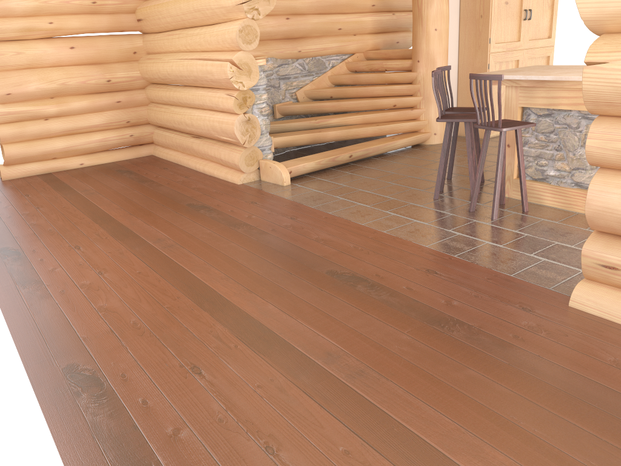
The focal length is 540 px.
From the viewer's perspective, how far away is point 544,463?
2227 mm

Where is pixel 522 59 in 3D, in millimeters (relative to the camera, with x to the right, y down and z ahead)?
(3463, -2829, 8787)

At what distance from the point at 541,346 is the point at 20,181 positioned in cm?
758

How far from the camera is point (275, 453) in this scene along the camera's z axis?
7.81 feet

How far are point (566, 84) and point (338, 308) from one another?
3.07 metres

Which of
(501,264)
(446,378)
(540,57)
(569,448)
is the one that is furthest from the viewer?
(540,57)

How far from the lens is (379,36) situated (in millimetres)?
9211

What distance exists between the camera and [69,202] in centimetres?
664

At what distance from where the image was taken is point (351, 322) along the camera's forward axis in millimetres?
3422

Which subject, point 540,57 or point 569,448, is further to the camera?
point 540,57

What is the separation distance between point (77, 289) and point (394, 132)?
18.1 feet

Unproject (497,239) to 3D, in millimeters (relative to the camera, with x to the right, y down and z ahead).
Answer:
(1593, 59, 4579)

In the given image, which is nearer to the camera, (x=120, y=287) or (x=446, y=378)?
(x=446, y=378)

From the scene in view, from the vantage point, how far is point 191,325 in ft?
11.5

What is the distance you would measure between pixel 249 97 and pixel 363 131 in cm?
200

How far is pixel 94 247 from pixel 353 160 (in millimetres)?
3865

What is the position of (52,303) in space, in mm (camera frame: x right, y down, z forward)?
(-1908, 518, 3977)

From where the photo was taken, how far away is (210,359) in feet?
10.3

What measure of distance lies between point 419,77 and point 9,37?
239 inches

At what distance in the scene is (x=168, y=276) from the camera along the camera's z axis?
14.1 ft

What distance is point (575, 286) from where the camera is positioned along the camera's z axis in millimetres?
3446

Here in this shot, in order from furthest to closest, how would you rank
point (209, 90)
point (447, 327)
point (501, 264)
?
point (209, 90)
point (501, 264)
point (447, 327)

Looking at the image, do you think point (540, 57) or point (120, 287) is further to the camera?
point (540, 57)
